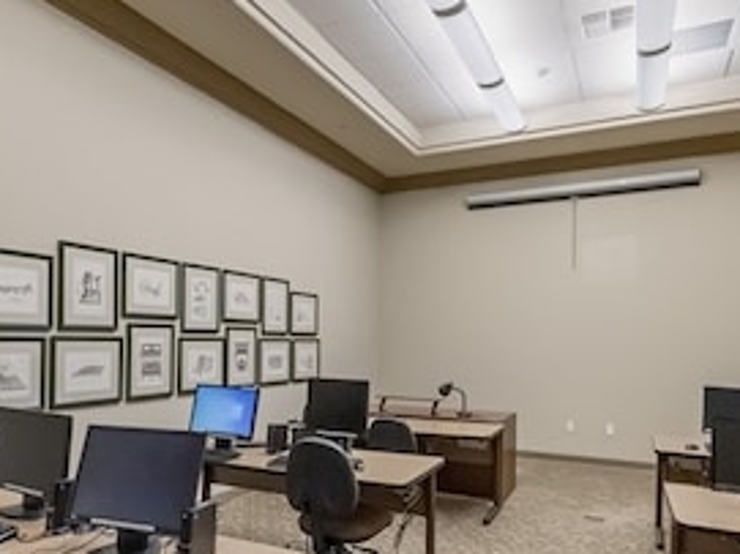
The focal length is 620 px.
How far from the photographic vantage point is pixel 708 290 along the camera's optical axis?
6.40 metres

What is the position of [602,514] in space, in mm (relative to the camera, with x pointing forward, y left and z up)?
(4904, -1850, -1945)

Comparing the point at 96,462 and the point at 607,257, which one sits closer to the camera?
the point at 96,462

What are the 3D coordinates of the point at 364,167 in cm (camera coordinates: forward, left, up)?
(733, 9, 119)

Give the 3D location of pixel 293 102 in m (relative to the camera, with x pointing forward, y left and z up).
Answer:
(5.55, 0.69, 1.47)

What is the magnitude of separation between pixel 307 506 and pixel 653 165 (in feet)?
17.8

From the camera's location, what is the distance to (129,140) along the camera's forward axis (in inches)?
165

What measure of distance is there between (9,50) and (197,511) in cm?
287

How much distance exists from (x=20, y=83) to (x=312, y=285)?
341 cm

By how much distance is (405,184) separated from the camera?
306 inches

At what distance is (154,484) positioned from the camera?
1983 mm

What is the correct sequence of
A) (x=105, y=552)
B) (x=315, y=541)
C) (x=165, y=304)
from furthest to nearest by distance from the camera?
(x=165, y=304) → (x=315, y=541) → (x=105, y=552)

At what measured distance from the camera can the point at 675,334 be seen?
6.45 meters

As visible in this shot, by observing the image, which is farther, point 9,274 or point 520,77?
point 520,77

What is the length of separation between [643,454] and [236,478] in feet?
15.4

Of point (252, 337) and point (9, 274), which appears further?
point (252, 337)

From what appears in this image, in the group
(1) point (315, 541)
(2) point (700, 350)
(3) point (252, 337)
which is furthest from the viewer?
(2) point (700, 350)

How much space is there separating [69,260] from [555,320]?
5098 mm

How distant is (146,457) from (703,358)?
19.5 ft

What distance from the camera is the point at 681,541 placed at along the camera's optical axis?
2774mm

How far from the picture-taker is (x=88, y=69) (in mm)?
3917

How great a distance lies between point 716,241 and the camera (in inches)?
253

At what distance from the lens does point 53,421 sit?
7.65 feet
